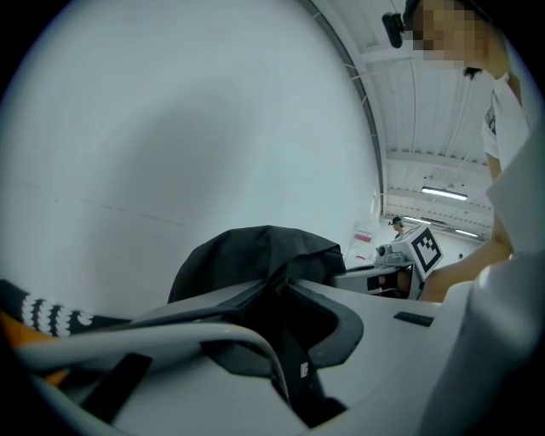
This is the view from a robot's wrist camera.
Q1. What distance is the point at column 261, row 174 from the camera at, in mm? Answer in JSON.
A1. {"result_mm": 391}

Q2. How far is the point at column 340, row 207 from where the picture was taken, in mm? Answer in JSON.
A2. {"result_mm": 895}

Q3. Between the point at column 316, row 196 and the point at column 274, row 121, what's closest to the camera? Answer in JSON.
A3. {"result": "point at column 274, row 121"}

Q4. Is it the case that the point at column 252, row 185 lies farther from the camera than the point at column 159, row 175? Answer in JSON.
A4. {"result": true}

